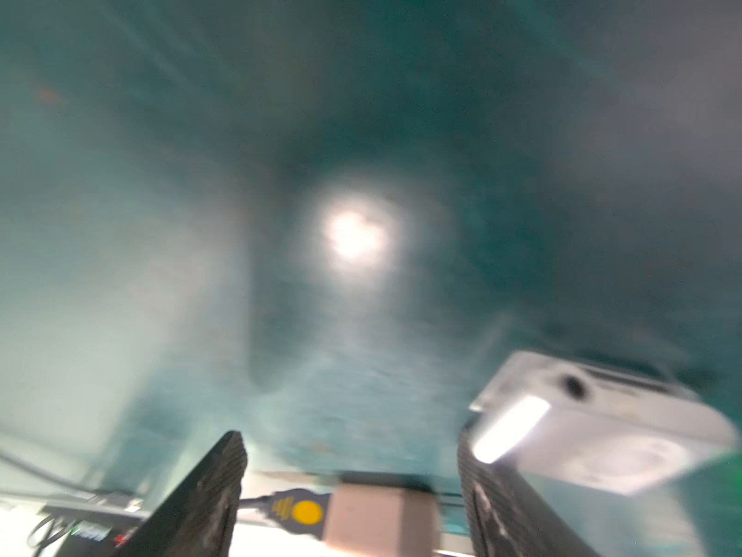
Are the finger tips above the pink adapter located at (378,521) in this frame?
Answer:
yes
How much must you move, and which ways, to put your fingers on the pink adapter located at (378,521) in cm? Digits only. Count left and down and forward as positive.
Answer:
-1.1, 4.9, 0.6
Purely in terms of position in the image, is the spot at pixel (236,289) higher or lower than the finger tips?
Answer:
higher
